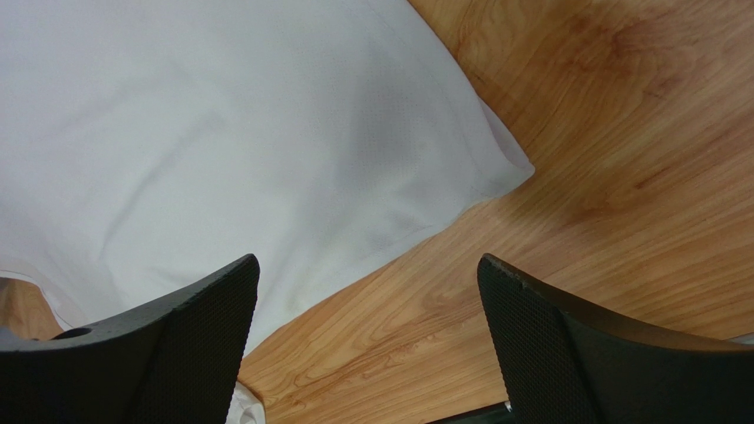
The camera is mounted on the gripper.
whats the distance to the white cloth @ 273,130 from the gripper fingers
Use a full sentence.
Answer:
From the fingertips, the distance to the white cloth @ 273,130 comes to 8.7 centimetres.
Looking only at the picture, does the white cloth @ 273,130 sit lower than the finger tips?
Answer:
No.
